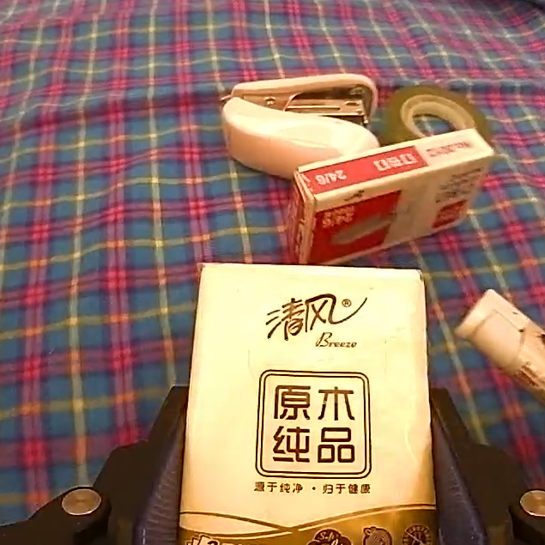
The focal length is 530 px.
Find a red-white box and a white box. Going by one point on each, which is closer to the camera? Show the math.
Red-white box: pixel (353, 208), depth ≈ 15.6 cm
White box: pixel (305, 494), depth ≈ 9.6 cm
Depths: 9.6 < 15.6
Closer to the camera: white box
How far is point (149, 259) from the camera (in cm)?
17.2
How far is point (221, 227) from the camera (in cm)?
18.3
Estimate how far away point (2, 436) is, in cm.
13.4
